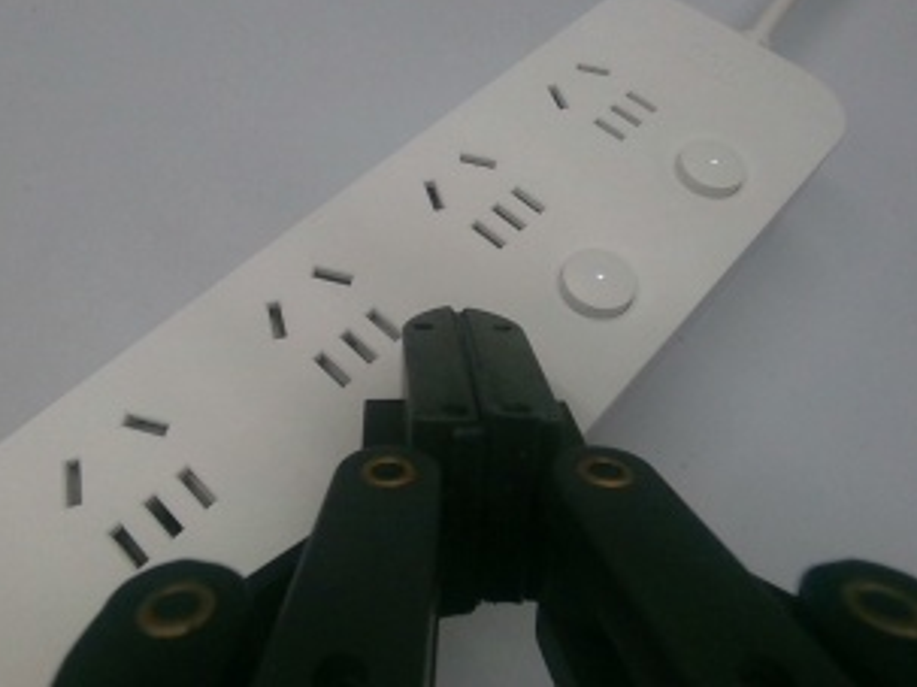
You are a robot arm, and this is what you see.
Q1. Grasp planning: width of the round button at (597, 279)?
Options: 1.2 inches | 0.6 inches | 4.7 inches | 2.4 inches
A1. 0.6 inches

